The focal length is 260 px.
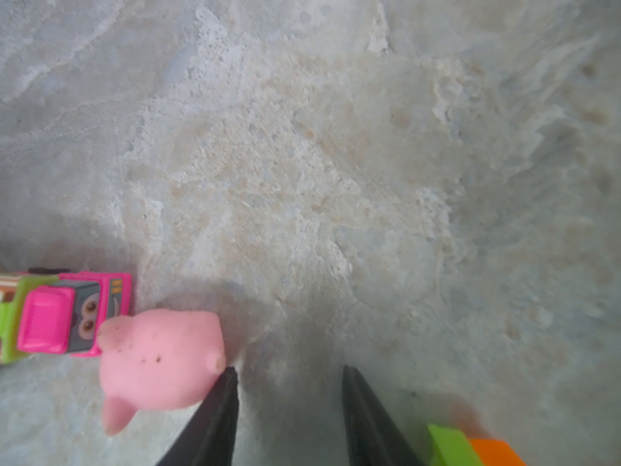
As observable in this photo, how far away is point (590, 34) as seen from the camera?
11.0cm

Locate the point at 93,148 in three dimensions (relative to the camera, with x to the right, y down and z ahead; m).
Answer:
(-0.101, -0.037, 0.113)

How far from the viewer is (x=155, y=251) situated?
10.7 centimetres

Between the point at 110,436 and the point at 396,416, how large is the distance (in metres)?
0.114

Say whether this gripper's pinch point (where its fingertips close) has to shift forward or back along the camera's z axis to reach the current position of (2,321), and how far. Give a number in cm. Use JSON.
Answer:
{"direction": "back", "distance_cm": 2.0}

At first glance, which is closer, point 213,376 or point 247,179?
point 213,376

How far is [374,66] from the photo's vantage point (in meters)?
0.112

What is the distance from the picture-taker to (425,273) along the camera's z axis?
103 millimetres

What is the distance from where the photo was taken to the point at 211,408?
0.071 meters

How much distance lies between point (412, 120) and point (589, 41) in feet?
0.232

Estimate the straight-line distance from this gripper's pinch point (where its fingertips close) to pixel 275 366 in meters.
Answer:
0.009

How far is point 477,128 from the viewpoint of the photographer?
10.8cm

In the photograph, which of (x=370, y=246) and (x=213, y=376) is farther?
(x=370, y=246)

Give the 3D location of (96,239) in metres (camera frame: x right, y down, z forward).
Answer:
(-0.095, 0.003, 0.109)

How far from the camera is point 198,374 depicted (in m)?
0.080

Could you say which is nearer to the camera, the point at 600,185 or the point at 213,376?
the point at 213,376

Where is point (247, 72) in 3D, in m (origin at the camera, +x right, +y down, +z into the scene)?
(-0.029, -0.067, 0.114)

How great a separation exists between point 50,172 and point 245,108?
9.6 centimetres

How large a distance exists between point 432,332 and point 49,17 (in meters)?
0.224

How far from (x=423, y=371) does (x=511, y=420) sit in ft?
0.105

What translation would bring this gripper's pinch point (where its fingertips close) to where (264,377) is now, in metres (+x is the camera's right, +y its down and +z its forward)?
(-0.010, 0.003, 0.007)

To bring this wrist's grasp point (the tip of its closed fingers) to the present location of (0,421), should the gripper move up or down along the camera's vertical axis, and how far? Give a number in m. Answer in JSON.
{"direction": "down", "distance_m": 0.027}

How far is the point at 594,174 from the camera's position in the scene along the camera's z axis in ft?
0.343

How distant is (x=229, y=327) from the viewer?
0.103 meters

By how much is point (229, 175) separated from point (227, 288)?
45 mm
